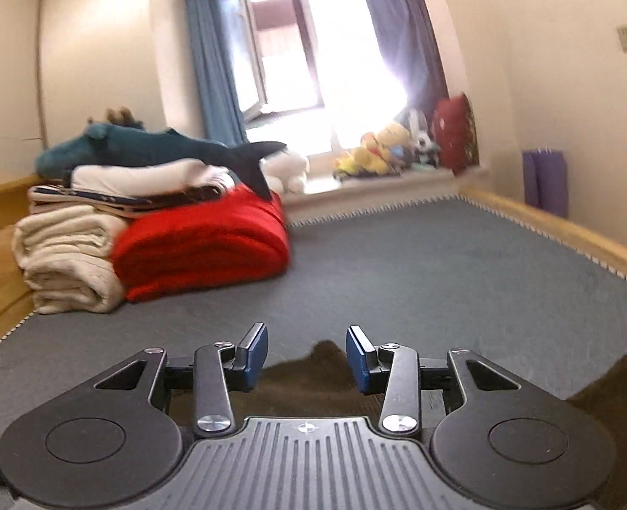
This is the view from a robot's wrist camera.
Input: Pixel (550, 354) is how far from the camera?
Output: 1.3 feet
Input: Give the range difference of pixel (348, 45) relative to pixel (252, 211).
Output: 3.0 feet
Input: Of pixel (400, 62) and pixel (93, 82), which lies nearer to the camera?
Output: Pixel (93, 82)
Input: Looking at this photo, is pixel (456, 103) or pixel (161, 286) farther from where the picture was taken?
Output: Pixel (456, 103)
Input: Using depth, how far is pixel (93, 82) from pixel (348, 45)?
Output: 5.7 feet
